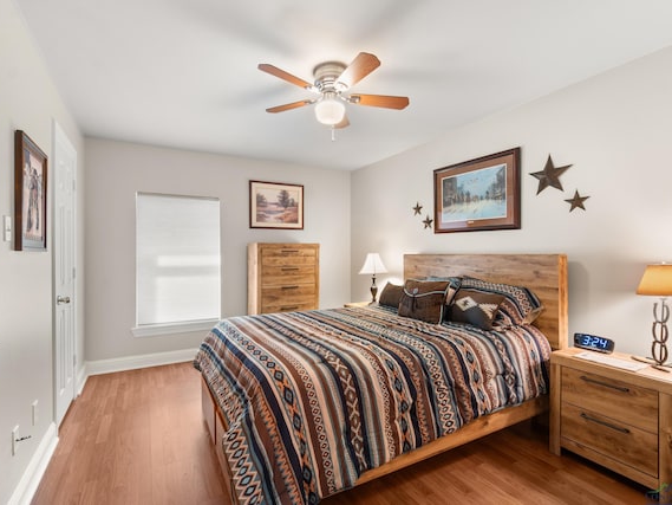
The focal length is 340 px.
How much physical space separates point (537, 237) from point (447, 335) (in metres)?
1.26

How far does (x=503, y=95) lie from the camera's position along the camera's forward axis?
9.05 feet

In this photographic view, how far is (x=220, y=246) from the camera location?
4.21m

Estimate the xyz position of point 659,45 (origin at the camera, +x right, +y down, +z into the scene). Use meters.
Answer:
(1.95, -1.25, 2.16)

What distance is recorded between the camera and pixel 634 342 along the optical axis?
2.34m

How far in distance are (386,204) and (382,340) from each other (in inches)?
104

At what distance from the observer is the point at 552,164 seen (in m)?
2.77

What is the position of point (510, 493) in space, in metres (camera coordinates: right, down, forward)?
(0.93, 1.29, 1.88)

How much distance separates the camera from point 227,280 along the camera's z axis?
4.25m

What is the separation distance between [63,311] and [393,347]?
2.51 metres

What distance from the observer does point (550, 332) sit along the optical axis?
264cm

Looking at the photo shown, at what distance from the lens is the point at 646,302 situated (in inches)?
90.3

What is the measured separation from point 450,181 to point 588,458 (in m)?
2.47

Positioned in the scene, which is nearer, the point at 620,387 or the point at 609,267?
the point at 620,387

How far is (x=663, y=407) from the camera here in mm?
1843

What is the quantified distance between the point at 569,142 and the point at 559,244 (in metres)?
0.77

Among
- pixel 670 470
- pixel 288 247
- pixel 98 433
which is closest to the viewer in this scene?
pixel 670 470

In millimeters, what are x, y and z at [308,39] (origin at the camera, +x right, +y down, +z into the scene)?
(-161, -1226, 1984)

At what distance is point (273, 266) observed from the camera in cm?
409

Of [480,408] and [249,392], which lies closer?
[249,392]

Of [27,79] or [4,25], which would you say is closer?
[4,25]

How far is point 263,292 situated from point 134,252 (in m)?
1.50

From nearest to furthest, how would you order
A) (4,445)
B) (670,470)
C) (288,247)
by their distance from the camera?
(4,445) < (670,470) < (288,247)
